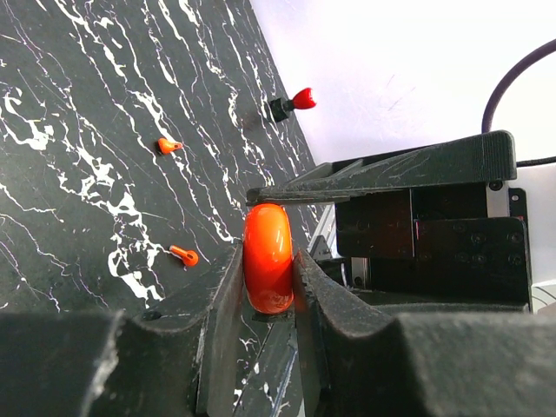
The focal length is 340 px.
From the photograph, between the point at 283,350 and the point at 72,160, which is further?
the point at 283,350

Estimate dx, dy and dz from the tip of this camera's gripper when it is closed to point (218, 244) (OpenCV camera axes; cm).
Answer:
(-6.0, 2.0, 25.0)

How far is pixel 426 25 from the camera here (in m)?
0.602

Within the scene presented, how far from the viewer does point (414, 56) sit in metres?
0.630

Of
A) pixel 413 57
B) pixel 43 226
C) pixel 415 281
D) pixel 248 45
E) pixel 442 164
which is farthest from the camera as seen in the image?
pixel 413 57

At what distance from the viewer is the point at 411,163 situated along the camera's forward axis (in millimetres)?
161

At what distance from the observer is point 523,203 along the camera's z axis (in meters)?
0.166

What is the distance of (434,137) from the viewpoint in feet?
2.253

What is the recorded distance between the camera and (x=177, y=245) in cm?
34.2

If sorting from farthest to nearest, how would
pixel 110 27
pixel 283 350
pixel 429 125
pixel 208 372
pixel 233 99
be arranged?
pixel 429 125
pixel 233 99
pixel 283 350
pixel 110 27
pixel 208 372

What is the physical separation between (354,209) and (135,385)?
0.594ft

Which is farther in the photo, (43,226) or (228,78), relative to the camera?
(228,78)

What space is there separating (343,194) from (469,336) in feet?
0.432

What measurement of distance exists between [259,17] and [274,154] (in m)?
0.296

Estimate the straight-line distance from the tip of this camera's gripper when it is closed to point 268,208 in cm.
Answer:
2.0

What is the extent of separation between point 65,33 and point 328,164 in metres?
0.251

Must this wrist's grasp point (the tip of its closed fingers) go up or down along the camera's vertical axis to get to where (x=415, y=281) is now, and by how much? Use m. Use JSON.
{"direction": "down", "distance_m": 0.021}

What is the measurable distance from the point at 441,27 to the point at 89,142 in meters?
0.614

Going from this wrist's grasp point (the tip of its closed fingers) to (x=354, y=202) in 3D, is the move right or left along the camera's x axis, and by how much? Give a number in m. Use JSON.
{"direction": "right", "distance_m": 0.053}

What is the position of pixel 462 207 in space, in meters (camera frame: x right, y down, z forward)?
(0.104, -0.002, 0.184)

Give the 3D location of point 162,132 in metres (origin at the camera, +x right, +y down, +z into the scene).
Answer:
(-0.116, -0.083, 0.358)

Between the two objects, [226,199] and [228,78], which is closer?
[226,199]

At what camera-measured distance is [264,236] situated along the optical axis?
0.136 m

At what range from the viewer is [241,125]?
510mm

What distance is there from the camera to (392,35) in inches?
24.64

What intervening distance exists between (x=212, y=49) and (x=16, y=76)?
29.2cm

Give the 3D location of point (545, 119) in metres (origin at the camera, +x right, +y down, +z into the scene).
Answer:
(0.495, -0.165, 0.609)
